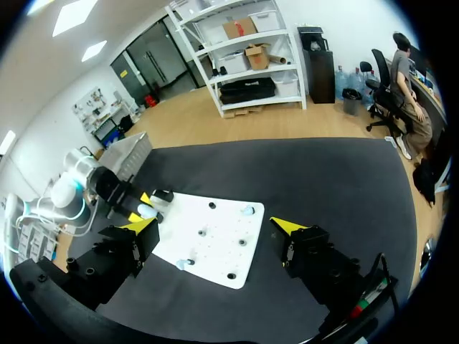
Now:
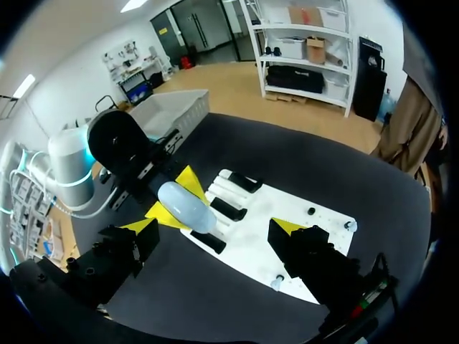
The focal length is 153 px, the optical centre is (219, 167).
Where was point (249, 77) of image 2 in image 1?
[208, 102]
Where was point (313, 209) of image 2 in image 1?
[212, 204]
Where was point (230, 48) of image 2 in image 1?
[187, 77]
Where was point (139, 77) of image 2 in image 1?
[109, 123]
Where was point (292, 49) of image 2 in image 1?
[235, 64]
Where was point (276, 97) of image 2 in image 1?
[234, 114]
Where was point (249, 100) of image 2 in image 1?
[210, 124]
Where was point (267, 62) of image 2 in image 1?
[219, 83]
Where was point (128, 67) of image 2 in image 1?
[98, 115]
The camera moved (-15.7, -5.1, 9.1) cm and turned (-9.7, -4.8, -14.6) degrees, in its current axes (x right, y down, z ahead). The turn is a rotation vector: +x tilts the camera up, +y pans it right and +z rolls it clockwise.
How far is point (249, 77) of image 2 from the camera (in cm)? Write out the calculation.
Same point in image 1: (208, 102)
Lens distortion: too large to triangulate
Depth ≈ 232.5 cm
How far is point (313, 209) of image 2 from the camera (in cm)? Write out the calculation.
Same point in image 1: (212, 204)
Lens distortion: too large to triangulate
Depth ≈ 21.2 cm
